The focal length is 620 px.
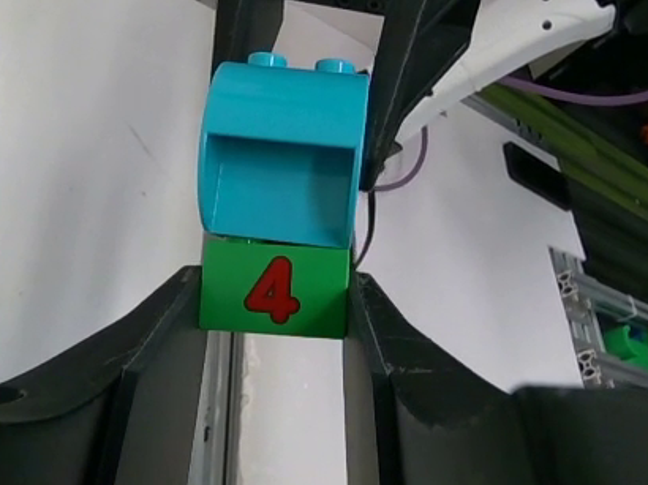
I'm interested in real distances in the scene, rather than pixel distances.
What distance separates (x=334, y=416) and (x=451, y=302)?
0.778 ft

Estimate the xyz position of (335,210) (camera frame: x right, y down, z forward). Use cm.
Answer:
(0.2, -0.7, 13.1)

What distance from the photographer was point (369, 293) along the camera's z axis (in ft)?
0.420

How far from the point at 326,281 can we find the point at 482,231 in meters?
0.736

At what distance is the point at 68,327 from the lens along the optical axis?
0.442 m

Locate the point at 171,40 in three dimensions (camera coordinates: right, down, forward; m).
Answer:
(-0.160, -0.213, 0.637)

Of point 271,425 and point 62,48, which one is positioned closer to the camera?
point 271,425

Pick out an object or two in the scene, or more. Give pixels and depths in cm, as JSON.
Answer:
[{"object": "numbered green brick", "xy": [274, 285], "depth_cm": 13.2}]

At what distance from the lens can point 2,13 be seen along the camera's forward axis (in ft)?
1.705

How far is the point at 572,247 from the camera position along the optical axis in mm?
980

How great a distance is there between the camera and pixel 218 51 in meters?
0.154

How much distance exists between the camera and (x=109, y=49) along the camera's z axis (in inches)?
22.79

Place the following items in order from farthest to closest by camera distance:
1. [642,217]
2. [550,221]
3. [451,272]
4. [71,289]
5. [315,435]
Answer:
[642,217] → [550,221] → [451,272] → [315,435] → [71,289]

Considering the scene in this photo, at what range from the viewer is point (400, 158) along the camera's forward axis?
0.787 m

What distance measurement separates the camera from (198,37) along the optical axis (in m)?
0.665

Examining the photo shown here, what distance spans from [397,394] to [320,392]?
486 mm

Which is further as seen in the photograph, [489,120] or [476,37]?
[489,120]

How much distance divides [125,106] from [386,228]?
31.4 centimetres
